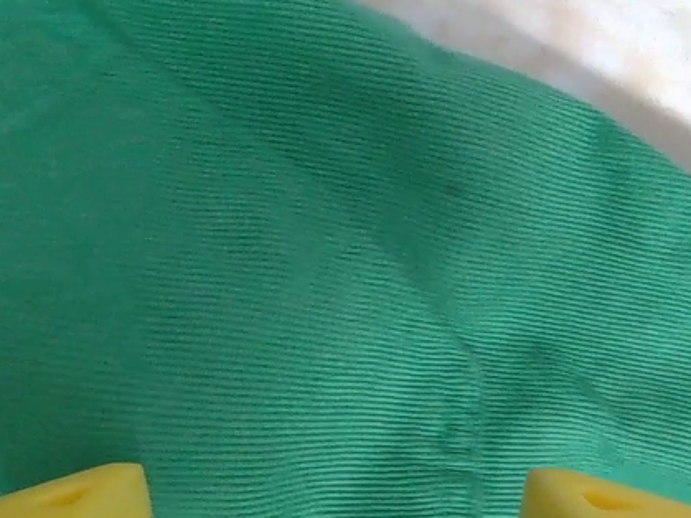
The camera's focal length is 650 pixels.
Along the camera's viewing axis, the surface at (652, 480) is 144 mm out.
The estimated depth of the surface at (581, 10) from the camera is 167 mm.
The estimated depth of the surface at (51, 43) from the camera is 123 mm.
